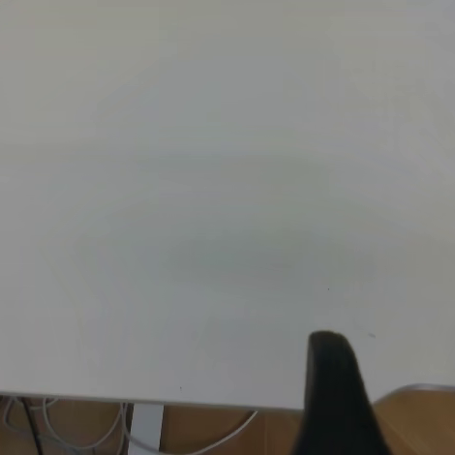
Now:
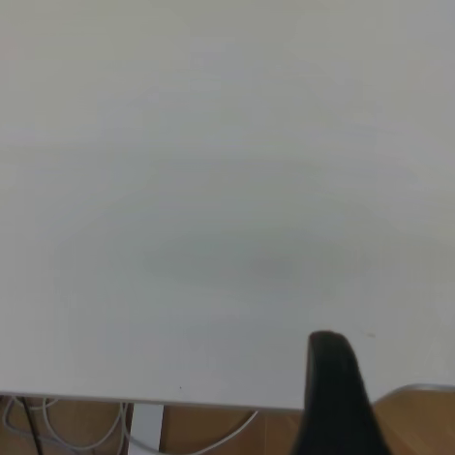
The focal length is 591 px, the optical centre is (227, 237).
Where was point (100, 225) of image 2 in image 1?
[100, 224]
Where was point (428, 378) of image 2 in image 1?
[429, 378]
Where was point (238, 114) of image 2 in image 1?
[239, 114]
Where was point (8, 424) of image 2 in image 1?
[8, 424]
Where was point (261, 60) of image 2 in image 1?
[262, 59]
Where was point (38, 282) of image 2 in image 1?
[38, 281]
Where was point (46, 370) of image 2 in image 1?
[46, 370]
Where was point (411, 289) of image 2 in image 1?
[412, 289]
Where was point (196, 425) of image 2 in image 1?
[196, 425]
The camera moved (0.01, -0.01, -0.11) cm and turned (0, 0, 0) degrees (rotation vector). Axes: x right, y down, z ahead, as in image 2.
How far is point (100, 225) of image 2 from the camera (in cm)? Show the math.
Same point in image 1: (100, 224)
Lens distortion: small
Without the rotation = (100, 224) rotated by (0, 0, 0) degrees = (100, 224)
Disparity in y = 224 - 225 = -1 px, too small to triangulate
Estimated depth ≈ 47.8 cm
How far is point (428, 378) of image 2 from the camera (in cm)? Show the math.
Same point in image 1: (429, 378)
Lens distortion: small
Without the rotation = (429, 378) rotated by (0, 0, 0) degrees = (429, 378)
Disparity in x = 429 - 428 = 1 px, too small to triangulate
Estimated depth ≈ 42.3 cm
